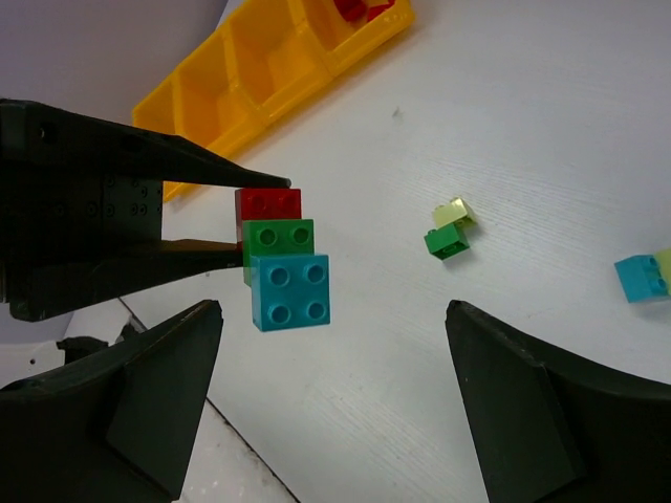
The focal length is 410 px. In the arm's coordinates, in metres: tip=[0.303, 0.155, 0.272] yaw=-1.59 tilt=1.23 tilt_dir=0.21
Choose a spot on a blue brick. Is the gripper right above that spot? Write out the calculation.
Blue brick: at (289, 283)
Where the gripper would land: (504, 349)
Offset right in the image ≈ -0.026 m
Offset up in the image ≈ 0.013 m
Image right, in the arm's axes = (cos(yaw), sin(yaw)) = (cos(-1.59), sin(-1.59)) = (-0.019, -1.000)
Image up, in the arm's axes = (-sin(yaw), cos(yaw)) = (1.000, -0.019)
Move = offset right × image right + offset up × image up = -0.026 × (-0.019, -1.000) + 0.013 × (1.000, -0.019) = (0.013, 0.026) m
Goal = tip + move = (0.303, 0.155) + (0.013, 0.026) = (0.316, 0.181) m
Length of the move = √(0.013² + 0.026²) = 0.029 m
Lined up (within 0.02 m)? 0.029 ≥ 0.02, so no
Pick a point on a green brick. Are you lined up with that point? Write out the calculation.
Green brick: at (264, 236)
Where the gripper would land: (504, 349)
Offset right in the image ≈ -0.043 m
Offset up in the image ≈ 0.038 m
Image right, in the arm's axes = (cos(yaw), sin(yaw)) = (cos(-1.59), sin(-1.59)) = (-0.019, -1.000)
Image up, in the arm's axes = (-sin(yaw), cos(yaw)) = (1.000, -0.019)
Move = offset right × image right + offset up × image up = -0.043 × (-0.019, -1.000) + 0.038 × (1.000, -0.019) = (0.039, 0.042) m
Goal = tip + move = (0.303, 0.155) + (0.039, 0.042) = (0.342, 0.197) m
Length of the move = √(0.039² + 0.042²) = 0.057 m
Lined up (within 0.02 m)? 0.057 ≥ 0.02, so no
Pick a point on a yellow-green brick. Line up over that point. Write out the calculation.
Yellow-green brick: at (457, 214)
Where the gripper would land: (504, 349)
Offset right in the image ≈ -0.020 m
Offset up in the image ≈ 0.123 m
Image right, in the arm's axes = (cos(yaw), sin(yaw)) = (cos(-1.59), sin(-1.59)) = (-0.019, -1.000)
Image up, in the arm's axes = (-sin(yaw), cos(yaw)) = (1.000, -0.019)
Move = offset right × image right + offset up × image up = -0.020 × (-0.019, -1.000) + 0.123 × (1.000, -0.019) = (0.123, 0.018) m
Goal = tip + move = (0.303, 0.155) + (0.123, 0.018) = (0.426, 0.173) m
Length of the move = √(0.123² + 0.018²) = 0.124 m
Lined up before the move (within 0.02 m)? 0.124 ≥ 0.02, so no
